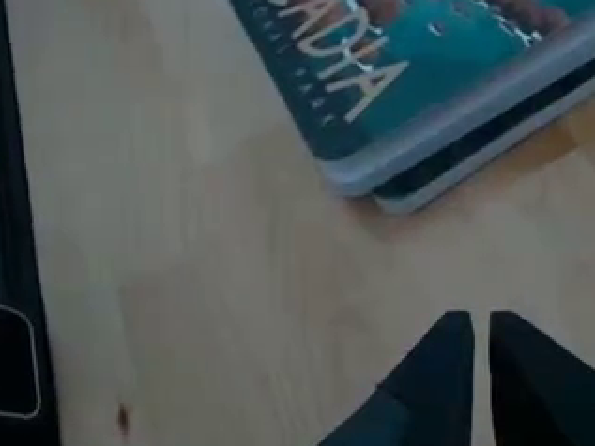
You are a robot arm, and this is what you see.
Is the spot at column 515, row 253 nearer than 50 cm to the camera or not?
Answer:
Yes
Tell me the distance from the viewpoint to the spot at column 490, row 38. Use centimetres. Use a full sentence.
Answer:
The camera sees the spot at column 490, row 38 at a depth of 19 cm.
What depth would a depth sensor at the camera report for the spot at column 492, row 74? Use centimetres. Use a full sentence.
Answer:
Along the camera's viewing axis, the spot at column 492, row 74 is 18 cm out.
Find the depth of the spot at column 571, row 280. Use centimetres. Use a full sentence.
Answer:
Measured from the camera, the spot at column 571, row 280 is 18 cm away.
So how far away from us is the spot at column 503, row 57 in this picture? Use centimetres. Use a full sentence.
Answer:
The camera is separated from the spot at column 503, row 57 by 18 cm.
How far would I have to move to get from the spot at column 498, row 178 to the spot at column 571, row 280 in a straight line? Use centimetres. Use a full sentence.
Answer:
The real-world distance between the spot at column 498, row 178 and the spot at column 571, row 280 is approximately 4 cm.
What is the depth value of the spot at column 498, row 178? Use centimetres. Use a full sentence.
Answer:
From the lens, the spot at column 498, row 178 is about 20 cm away.
